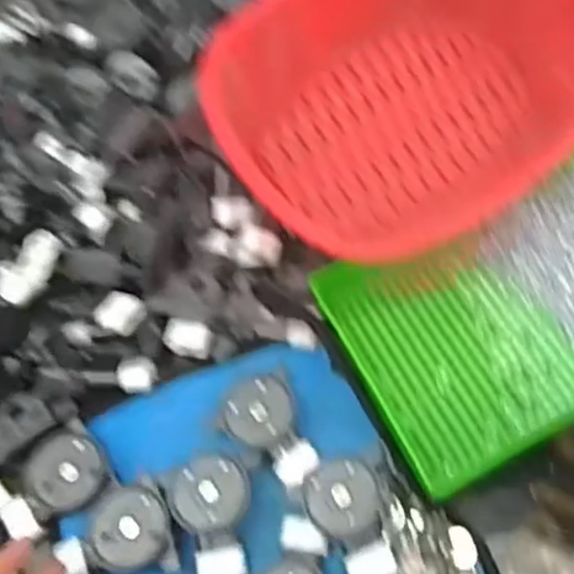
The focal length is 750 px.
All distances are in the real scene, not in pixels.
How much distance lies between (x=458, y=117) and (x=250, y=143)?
0.153 meters

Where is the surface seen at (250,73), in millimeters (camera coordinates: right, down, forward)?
(-24, -140, 479)

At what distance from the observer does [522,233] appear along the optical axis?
48.0 cm

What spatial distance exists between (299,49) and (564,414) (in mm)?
291

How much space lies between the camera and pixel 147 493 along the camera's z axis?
435mm

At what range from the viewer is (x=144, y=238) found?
0.490m

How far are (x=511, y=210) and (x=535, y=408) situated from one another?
131 mm

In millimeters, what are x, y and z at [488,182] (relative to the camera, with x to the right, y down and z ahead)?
(137, -70, 494)

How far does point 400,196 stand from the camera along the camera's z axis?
0.494 metres

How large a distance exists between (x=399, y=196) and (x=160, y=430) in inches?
8.35

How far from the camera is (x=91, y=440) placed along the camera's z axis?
0.465m

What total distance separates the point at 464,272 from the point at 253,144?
16.1 cm

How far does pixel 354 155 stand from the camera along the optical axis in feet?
1.639

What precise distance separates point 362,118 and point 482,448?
0.231 meters

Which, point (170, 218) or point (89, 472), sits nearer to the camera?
point (89, 472)

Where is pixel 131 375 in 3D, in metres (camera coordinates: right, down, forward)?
(-0.094, 0.052, 0.471)

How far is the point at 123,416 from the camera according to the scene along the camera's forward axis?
0.477 meters

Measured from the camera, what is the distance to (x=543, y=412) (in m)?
0.433

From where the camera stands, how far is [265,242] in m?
0.488

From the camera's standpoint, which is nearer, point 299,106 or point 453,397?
point 453,397
